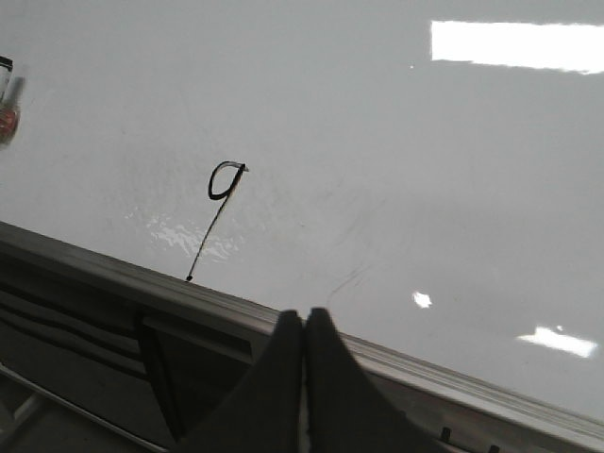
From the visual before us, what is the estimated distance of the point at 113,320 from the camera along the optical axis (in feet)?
1.76

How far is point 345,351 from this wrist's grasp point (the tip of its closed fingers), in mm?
26

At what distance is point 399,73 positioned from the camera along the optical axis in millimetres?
339

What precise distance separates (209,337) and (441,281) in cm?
26.2

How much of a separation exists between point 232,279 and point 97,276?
0.438ft

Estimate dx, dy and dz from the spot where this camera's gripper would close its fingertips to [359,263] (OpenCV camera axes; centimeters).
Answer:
(3.8, 0.2, 21.8)

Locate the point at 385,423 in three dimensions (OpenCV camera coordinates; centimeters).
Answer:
(1.2, 3.1, 6.9)

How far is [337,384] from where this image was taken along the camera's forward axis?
0.08 meters

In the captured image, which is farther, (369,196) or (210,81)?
(210,81)

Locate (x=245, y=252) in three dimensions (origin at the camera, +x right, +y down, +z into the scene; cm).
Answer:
(-4.8, 2.9, 36.9)

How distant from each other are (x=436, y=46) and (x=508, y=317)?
192 mm

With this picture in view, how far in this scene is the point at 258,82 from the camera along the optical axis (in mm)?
381

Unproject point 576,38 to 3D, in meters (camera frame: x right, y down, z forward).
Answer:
(0.174, -0.115, 0.299)

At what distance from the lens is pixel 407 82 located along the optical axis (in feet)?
1.10

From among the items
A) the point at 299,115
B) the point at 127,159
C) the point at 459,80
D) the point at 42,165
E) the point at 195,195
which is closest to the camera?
the point at 459,80

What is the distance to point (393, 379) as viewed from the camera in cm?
31.5

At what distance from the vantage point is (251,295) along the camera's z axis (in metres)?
0.36

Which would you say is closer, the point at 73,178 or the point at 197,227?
the point at 197,227

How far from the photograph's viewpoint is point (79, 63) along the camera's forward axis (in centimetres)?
45.2

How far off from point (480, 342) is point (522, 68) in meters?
0.18

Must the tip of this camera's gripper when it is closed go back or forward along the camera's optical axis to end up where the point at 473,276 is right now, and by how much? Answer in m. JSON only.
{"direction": "forward", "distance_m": 0.190}

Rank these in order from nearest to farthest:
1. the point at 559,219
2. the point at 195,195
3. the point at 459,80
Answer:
1. the point at 559,219
2. the point at 459,80
3. the point at 195,195

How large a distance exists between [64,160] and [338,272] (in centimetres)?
29.1

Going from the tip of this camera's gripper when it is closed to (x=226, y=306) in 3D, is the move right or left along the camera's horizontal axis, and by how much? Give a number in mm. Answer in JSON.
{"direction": "left", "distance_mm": 64}

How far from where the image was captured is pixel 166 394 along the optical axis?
0.60 meters

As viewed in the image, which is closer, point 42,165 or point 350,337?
point 350,337

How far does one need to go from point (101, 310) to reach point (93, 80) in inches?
10.09
